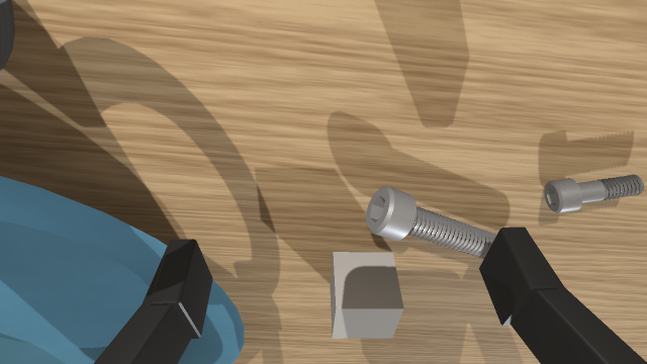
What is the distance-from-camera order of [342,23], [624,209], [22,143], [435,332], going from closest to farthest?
[342,23]
[22,143]
[624,209]
[435,332]

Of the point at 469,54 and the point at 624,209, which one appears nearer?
the point at 469,54

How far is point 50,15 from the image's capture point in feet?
0.308

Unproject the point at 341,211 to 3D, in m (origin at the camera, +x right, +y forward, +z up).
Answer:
(0.007, 0.148, -0.012)

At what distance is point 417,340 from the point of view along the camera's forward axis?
0.236 m

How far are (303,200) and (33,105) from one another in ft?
0.308

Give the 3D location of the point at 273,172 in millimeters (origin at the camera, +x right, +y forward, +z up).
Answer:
(-19, 133, 4)

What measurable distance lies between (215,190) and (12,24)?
7.5 centimetres

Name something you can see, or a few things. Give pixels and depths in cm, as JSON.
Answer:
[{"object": "plate", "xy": [84, 283], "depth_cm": 17.4}, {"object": "block", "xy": [364, 295], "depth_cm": 15.2}, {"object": "bolt", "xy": [423, 223], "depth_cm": 13.5}]

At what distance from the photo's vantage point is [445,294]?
0.197 m

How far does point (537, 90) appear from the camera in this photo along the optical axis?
112 mm

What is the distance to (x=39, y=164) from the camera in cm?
12.8

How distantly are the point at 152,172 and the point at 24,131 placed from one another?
1.59 inches

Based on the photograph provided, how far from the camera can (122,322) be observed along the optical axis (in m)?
0.202

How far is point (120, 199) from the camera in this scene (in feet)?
0.462

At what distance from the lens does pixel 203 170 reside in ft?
0.431

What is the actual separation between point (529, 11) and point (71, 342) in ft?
0.922

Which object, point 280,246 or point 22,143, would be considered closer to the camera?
point 22,143
